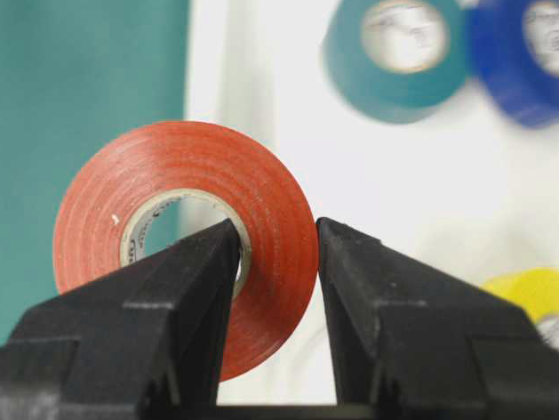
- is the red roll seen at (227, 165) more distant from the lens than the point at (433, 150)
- No
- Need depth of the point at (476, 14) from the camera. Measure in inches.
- 11.3 in
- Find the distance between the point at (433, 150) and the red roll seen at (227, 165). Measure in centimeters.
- 15.8 cm
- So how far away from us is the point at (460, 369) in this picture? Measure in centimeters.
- 7.8 cm
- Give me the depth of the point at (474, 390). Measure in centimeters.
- 7.8 cm
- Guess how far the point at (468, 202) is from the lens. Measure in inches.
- 10.7 in
